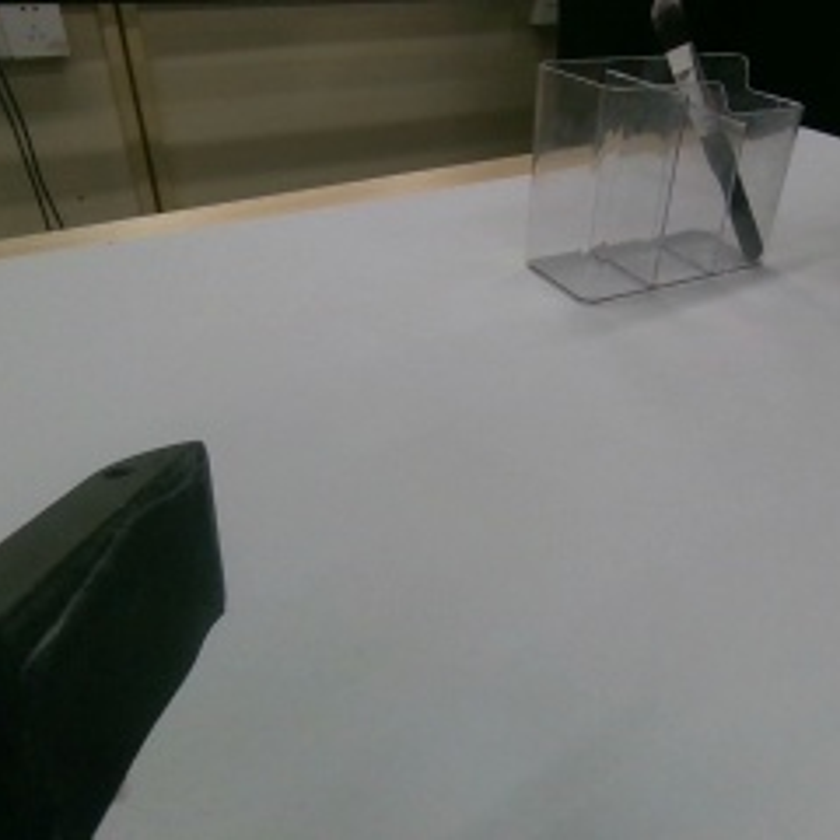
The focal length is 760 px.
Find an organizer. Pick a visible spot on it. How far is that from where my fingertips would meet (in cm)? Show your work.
Where the fingertips would meet: at (562, 471), depth ≈ 11.4 cm
Organizer: at (659, 166), depth ≈ 34.6 cm
Forward = object depth - fingertip depth = 34.6 - 11.4 = 23.2 cm
Right of the fingertips ≈ 6.4 cm
Down from the fingertips ≈ -12.4 cm
Straight-line distance = √(forward² + right² + down²) = √(23.2² + 6.4² + (-12.4)²) = 27.1 cm
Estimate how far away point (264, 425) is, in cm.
27.7
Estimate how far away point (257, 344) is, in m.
0.324
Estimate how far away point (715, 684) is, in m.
0.194
